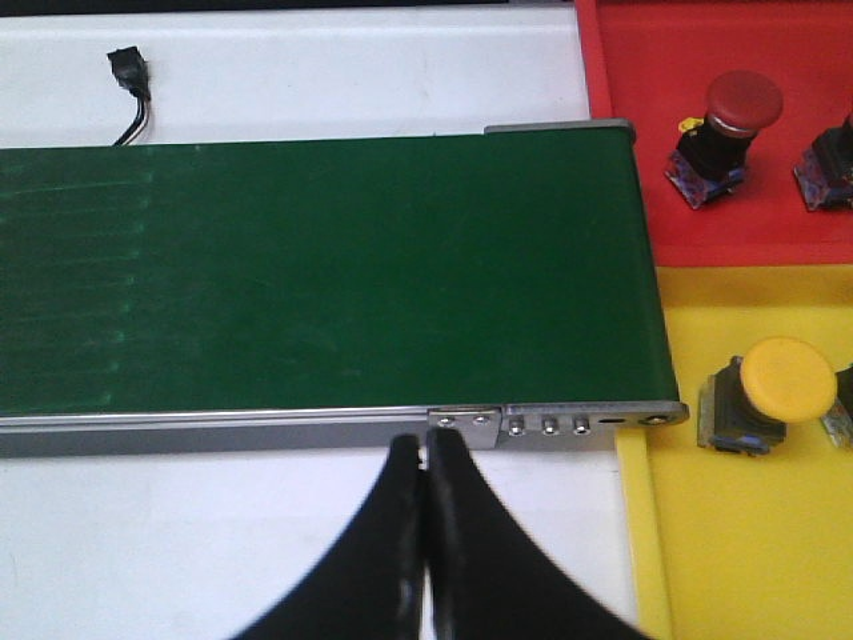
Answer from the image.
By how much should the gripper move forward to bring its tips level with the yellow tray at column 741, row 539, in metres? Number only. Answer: 0.164
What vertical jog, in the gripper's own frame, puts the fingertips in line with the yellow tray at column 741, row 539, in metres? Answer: down 0.149
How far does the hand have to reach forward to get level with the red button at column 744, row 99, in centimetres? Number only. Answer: 26.0
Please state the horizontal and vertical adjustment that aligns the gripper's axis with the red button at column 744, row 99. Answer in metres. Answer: right 0.161; up 0.050
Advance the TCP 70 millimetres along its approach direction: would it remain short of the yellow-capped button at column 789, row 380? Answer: yes
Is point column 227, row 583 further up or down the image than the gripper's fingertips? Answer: down
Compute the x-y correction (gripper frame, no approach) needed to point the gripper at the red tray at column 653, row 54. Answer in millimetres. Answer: right 155; up 73
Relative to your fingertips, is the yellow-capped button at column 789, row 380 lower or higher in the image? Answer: higher
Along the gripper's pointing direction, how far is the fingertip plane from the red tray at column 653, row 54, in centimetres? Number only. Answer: 39.5
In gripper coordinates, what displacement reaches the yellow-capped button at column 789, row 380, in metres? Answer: right 0.149; down 0.056; forward 0.151
